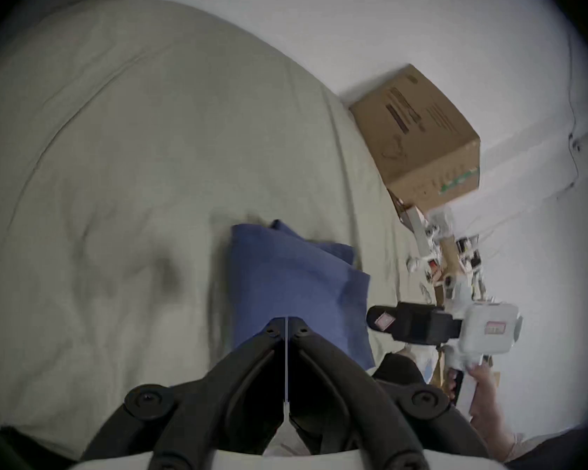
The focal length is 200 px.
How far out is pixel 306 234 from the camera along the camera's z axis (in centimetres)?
28.7

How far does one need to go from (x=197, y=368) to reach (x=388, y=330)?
0.711 feet

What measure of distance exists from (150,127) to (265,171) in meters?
0.17

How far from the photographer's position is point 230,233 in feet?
0.66

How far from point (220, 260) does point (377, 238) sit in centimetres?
41.9

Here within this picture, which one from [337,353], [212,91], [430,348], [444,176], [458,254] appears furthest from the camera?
[458,254]

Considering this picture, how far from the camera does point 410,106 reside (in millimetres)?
737

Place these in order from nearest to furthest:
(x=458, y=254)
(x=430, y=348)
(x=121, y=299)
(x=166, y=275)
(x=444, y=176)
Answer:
(x=121, y=299) → (x=166, y=275) → (x=430, y=348) → (x=444, y=176) → (x=458, y=254)

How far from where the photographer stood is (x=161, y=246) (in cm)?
14.5

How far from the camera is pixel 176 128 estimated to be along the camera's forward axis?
190mm

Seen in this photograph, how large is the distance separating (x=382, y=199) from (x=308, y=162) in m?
0.41

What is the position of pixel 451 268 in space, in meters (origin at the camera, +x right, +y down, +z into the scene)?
(1.340, 0.280, 1.347)

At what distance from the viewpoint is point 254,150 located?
273 millimetres

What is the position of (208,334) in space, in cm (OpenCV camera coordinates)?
(-7.3, 8.6, 14.7)

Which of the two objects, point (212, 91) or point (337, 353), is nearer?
point (337, 353)

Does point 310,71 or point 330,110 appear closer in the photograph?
point 330,110

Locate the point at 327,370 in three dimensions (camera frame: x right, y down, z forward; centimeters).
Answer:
(1.3, 5.0, 6.2)

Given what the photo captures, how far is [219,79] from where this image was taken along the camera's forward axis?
0.906 feet

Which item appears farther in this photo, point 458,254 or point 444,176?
point 458,254

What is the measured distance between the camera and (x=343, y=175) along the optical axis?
18.62 inches

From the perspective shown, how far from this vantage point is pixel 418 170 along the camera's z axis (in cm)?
71.4

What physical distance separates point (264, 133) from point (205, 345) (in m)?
0.31

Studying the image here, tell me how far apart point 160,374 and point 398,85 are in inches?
52.18
